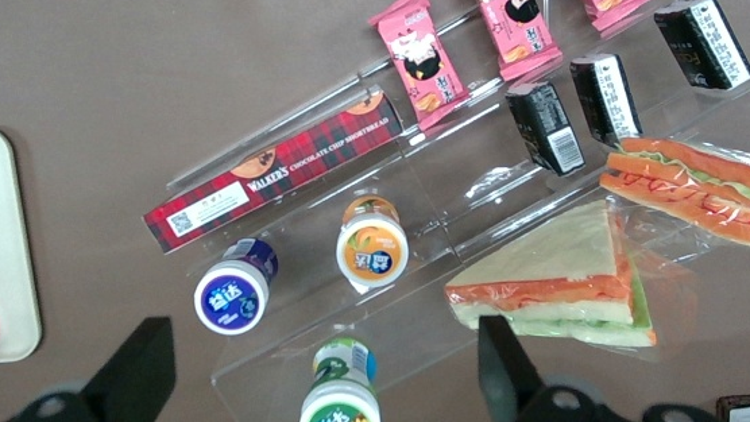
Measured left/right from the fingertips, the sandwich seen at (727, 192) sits 24 cm right.
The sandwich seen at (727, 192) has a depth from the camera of 32 cm.
